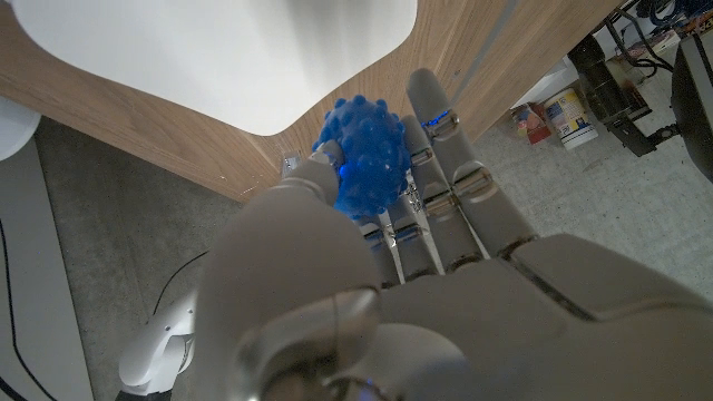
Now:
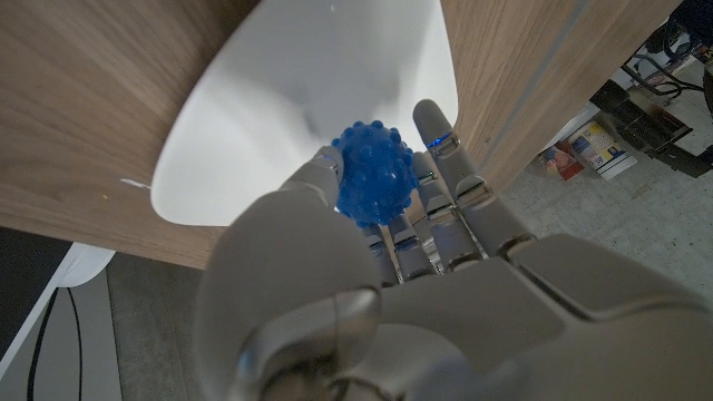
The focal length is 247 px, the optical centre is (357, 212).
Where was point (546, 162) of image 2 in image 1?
[518, 122]
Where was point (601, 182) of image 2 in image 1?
[562, 151]
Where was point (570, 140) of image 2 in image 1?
[546, 105]
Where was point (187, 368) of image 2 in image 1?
[142, 276]
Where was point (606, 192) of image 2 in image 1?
[564, 161]
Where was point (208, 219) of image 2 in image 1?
[113, 72]
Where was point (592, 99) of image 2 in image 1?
[570, 54]
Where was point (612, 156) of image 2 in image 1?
[577, 127]
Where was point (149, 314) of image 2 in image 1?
[98, 221]
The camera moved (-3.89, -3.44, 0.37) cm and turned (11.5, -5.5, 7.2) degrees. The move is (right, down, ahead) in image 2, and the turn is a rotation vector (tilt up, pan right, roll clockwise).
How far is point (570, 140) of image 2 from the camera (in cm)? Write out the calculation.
Match in image 1: (546, 105)
Lens distortion: small, but non-square pixels can throw off triangulation
Estimated depth ≈ 102.6 cm
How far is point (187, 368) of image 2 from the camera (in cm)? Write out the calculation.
Match in image 1: (142, 276)
Lens distortion: small, but non-square pixels can throw off triangulation
Estimated depth ≈ 96.7 cm
